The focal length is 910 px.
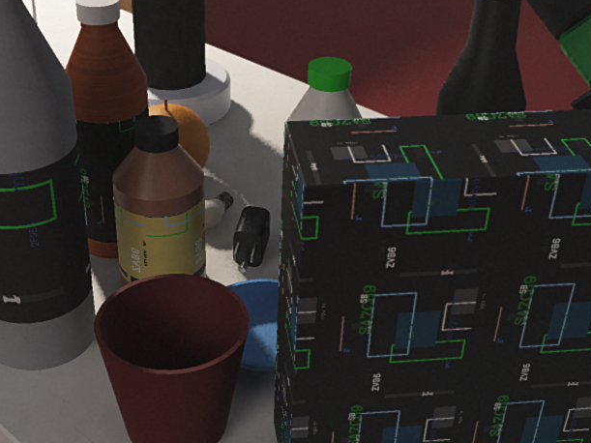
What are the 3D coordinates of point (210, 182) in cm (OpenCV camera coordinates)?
(-7.5, -3.4, 79.8)

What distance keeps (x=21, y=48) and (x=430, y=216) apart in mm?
241

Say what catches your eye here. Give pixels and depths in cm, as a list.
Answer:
- cup (172, 340): 56.8 cm
- plug (251, 237): 68.2 cm
- bottle (103, 110): 62.9 cm

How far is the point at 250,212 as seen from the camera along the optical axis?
70.2 cm

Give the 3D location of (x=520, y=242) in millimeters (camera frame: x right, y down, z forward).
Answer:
(105, 10, 433)

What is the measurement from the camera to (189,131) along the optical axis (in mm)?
755

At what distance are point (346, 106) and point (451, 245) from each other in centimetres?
23.7

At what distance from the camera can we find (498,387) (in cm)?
48.6

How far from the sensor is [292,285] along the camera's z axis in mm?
450

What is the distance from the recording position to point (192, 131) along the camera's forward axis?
758mm

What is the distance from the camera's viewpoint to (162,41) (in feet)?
2.76

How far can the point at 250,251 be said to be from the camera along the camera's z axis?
2.259 feet

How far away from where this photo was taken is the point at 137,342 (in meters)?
0.56
